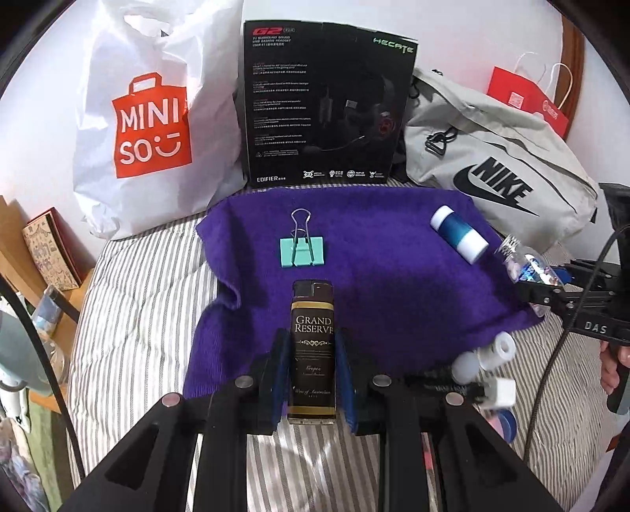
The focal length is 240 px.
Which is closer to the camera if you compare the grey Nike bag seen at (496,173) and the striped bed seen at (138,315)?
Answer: the striped bed
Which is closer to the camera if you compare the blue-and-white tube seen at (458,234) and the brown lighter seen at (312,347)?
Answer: the brown lighter
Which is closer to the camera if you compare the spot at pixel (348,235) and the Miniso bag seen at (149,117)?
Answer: the Miniso bag seen at (149,117)
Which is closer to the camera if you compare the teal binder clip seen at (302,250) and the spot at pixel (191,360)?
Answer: the spot at pixel (191,360)
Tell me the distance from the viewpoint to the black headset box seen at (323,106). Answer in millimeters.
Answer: 241 mm
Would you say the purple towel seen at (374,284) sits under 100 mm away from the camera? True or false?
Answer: false
